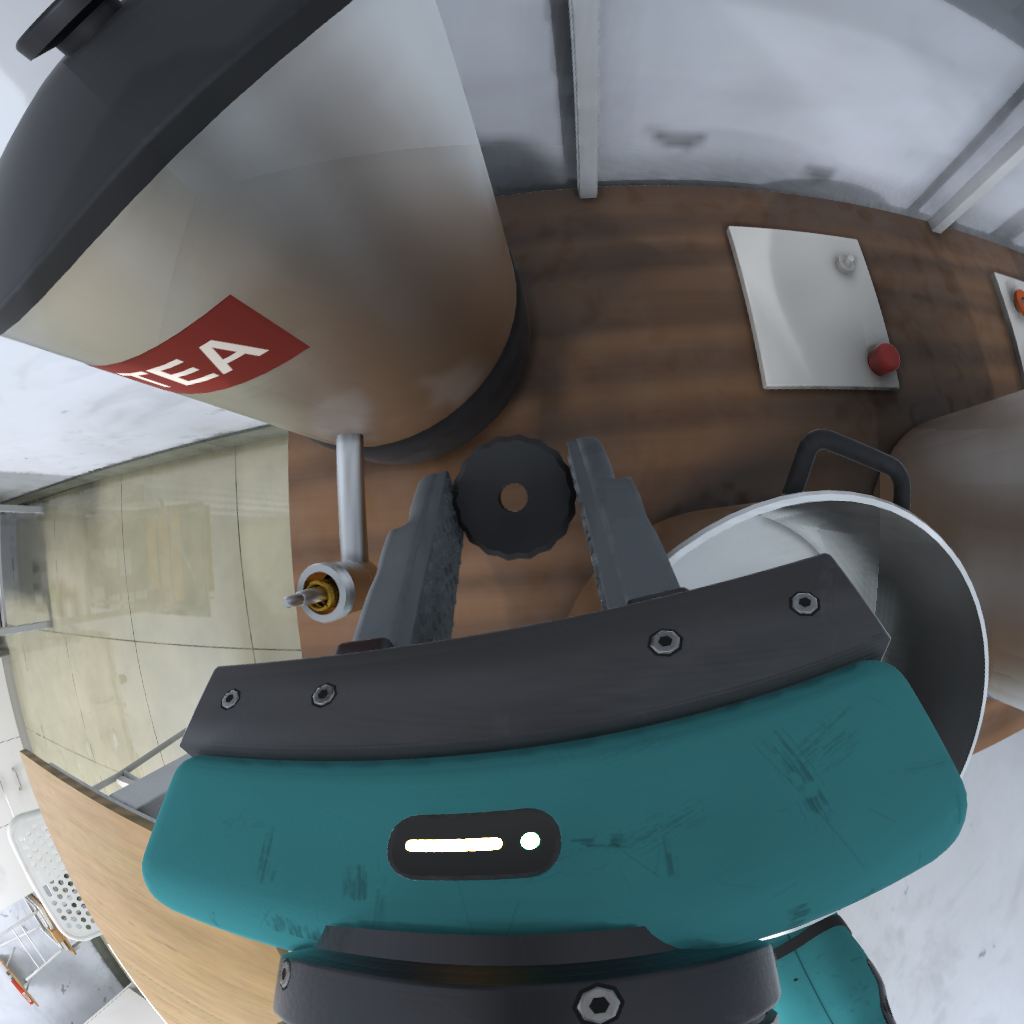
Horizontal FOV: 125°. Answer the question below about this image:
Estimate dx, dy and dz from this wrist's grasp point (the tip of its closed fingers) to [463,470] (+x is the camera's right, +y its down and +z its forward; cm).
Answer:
(-1.5, -0.3, -1.0)

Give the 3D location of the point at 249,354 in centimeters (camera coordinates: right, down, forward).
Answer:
(-8.6, -5.2, 13.2)

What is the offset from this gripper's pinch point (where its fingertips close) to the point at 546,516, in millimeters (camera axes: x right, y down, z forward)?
(10, 11, -13)

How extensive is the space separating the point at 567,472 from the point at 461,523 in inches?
1.41

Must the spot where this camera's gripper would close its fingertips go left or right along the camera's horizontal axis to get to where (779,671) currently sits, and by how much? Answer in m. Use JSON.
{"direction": "right", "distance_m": 0.032}

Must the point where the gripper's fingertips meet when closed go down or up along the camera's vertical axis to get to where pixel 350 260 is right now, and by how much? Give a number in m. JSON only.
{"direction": "up", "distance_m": 0.066}

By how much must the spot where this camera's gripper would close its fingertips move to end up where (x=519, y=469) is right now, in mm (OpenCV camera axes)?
(2, -3, -12)

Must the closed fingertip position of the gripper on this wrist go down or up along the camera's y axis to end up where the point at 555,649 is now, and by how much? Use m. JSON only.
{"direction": "down", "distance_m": 0.029}

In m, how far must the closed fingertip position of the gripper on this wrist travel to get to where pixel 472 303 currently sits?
0.106

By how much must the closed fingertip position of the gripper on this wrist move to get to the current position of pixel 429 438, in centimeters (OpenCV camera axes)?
(-5.4, -3.8, 14.8)

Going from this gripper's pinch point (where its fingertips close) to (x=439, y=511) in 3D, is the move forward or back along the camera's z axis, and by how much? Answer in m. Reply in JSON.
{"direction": "back", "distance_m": 0.023}

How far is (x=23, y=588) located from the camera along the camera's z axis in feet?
4.525

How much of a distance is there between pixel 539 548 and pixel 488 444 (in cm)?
3.5

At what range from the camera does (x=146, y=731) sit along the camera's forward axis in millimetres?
1227

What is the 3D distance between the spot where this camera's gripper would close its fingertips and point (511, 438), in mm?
17

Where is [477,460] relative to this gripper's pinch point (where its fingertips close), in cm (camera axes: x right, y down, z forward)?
(-1.1, -0.6, -1.1)

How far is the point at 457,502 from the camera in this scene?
14.3 cm

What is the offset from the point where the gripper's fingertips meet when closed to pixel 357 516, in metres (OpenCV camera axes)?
(-0.086, 0.012, 0.098)

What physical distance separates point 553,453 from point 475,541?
0.036m

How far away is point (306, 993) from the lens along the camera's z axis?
0.024 metres
